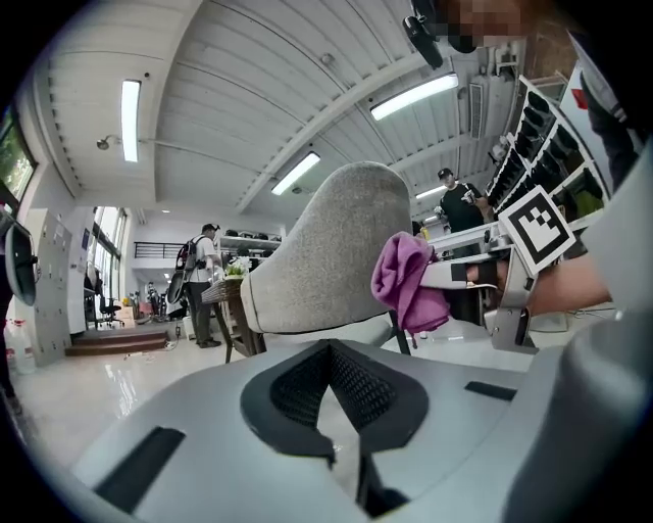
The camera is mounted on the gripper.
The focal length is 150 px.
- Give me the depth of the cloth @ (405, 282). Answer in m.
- 0.194 meters.
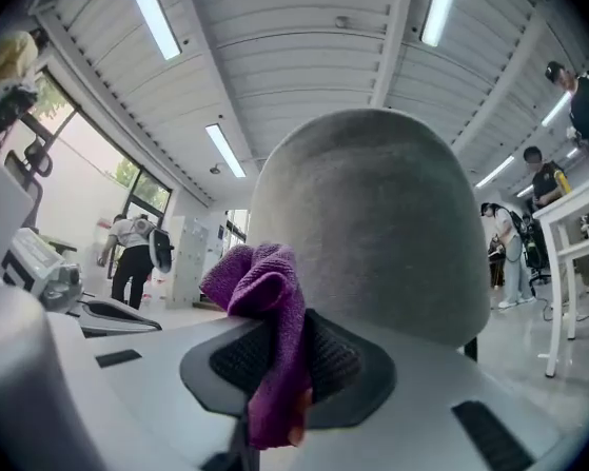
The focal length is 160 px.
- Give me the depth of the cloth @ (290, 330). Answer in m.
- 0.087 meters.
